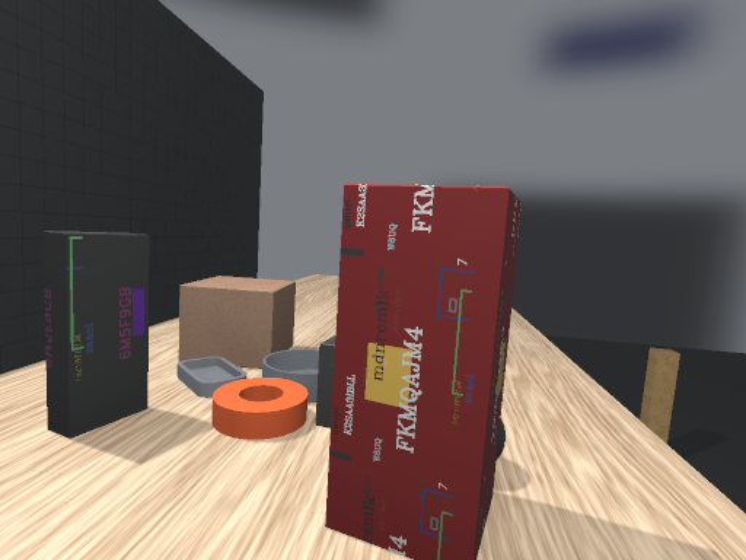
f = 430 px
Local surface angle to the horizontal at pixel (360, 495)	90°
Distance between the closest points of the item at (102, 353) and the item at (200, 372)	39 millimeters
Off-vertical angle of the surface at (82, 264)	0°
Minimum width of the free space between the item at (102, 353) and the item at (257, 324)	100 millimeters
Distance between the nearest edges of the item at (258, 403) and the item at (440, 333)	68 millimeters
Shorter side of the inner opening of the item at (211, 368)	34 millimeters
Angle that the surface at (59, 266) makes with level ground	90°
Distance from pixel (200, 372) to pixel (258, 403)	123 millimeters
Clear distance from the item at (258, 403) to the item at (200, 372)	21 millimeters
